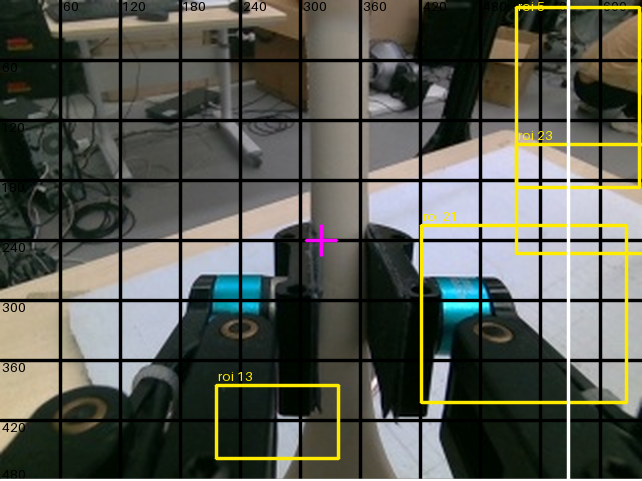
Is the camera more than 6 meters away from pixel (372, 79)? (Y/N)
N.
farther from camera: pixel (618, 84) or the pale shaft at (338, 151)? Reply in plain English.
Of pixel (618, 84) and the pale shaft at (338, 151), the more remote from the camera is pixel (618, 84).
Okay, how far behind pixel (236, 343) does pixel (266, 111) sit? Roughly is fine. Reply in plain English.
Pixel (266, 111) sits deeper in the scene than pixel (236, 343), by 2.4 meters.
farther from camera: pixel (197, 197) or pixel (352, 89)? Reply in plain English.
Of pixel (197, 197) and pixel (352, 89), the one farther from the camera is pixel (197, 197).
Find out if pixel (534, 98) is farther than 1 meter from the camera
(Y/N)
Y.
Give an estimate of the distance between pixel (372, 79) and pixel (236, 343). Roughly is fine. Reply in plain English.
A straight line from pixel (372, 79) to pixel (236, 343) would be 2.8 meters long.
